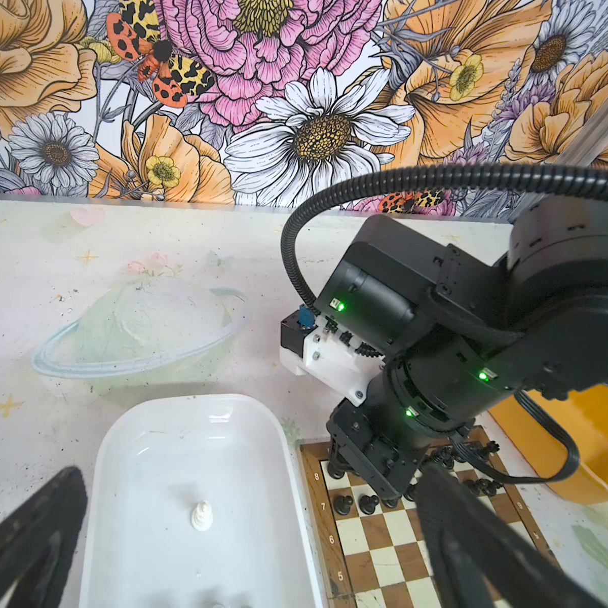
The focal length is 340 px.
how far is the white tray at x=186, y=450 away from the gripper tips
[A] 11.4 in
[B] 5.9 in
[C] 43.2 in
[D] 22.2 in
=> A
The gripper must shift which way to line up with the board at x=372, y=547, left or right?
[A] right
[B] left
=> A
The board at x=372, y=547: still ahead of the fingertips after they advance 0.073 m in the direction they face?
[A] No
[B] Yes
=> B
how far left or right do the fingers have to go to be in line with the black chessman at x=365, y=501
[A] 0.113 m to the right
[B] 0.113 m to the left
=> A
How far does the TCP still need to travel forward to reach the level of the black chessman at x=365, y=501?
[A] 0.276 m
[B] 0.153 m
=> B
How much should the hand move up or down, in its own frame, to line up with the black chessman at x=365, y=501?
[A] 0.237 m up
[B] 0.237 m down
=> B
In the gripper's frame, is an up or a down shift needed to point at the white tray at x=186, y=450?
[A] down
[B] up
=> A
